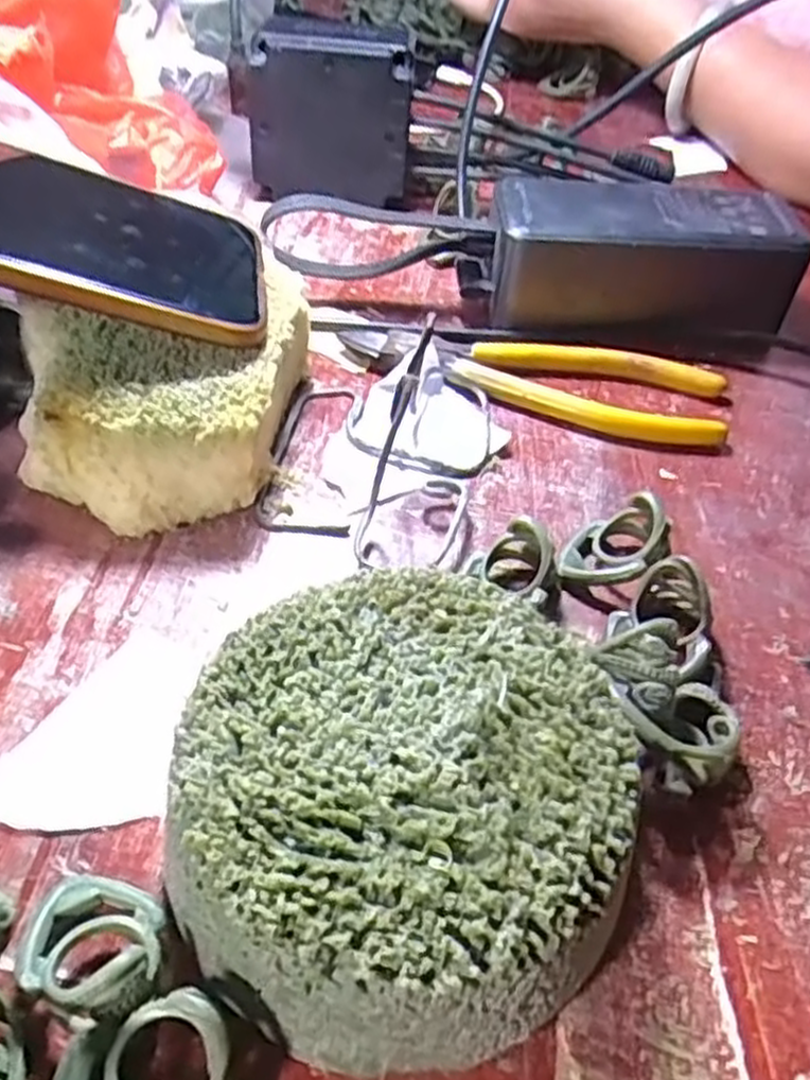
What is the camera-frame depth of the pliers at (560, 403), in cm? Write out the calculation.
Edge pixels: (448, 378), (726, 425)
Real size parallel to the image plane ≈ 11.4 cm
Size in the image = √((726 - 448)² + (425 - 378)²) = 282 px
Focal length ≈ 840 px
Distance = focal length · real size / size in the image = 840 · 11.4 / 282 = 34.0 cm
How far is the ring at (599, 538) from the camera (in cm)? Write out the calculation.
Edge pixels: (559, 577), (663, 510)
Real size parallel to the image plane ≈ 4.0 cm
Size in the image = √((663 - 559)² + (577 - 510)²) = 124 px
Distance = focal length · real size / size in the image = 840 · 4.0 / 124 = 27.1 cm
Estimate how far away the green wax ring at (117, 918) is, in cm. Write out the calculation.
Edge pixels: (17, 949), (161, 948)
Real size parallel to the image plane ≈ 3.1 cm
Size in the image = √((161 - 17)² + (949 - 948)²) = 144 px
Distance = focal length · real size / size in the image = 840 · 3.1 / 144 = 18.1 cm
